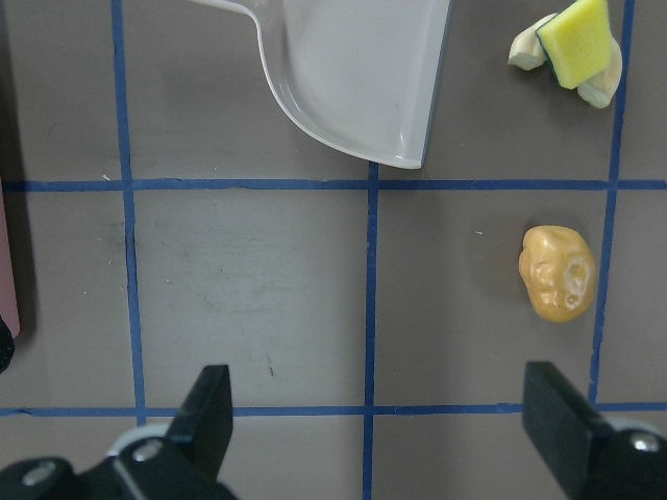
[request] So how far away from us is pixel <293, 375> in this picture in mm? Reply in plain English.
[reply] In camera coordinates, pixel <293, 375> has a depth of 508 millimetres.
[request] Camera-to-pixel <644, 179> range in mm? Reply in plain English.
[reply] The range from the camera to pixel <644, 179> is 486 millimetres.
[request] Find the depth of pixel <361, 276>. [mm] Reply in plain English.
[reply] Pixel <361, 276> is at a depth of 493 millimetres.
[request] Between pixel <361, 276> and pixel <357, 352>, how far is it in mm? Reply in plain English.
[reply] Measured in 3D, the distance from pixel <357, 352> to pixel <361, 276> is 81 millimetres.
